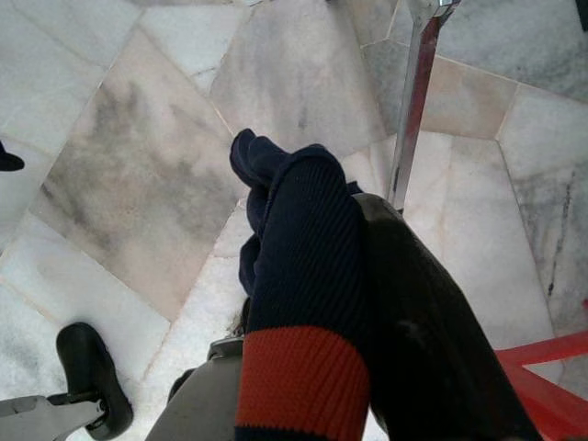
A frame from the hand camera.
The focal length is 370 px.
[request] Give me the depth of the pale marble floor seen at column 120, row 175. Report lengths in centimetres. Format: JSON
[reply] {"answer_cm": 64.1}
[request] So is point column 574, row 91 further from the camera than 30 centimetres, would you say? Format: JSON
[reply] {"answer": true}
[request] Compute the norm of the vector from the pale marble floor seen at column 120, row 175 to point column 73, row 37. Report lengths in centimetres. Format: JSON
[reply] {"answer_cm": 26.6}
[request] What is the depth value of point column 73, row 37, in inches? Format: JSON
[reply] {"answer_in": 25.8}
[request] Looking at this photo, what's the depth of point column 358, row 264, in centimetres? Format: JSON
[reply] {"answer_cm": 6.5}
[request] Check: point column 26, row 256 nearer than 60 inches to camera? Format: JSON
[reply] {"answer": true}
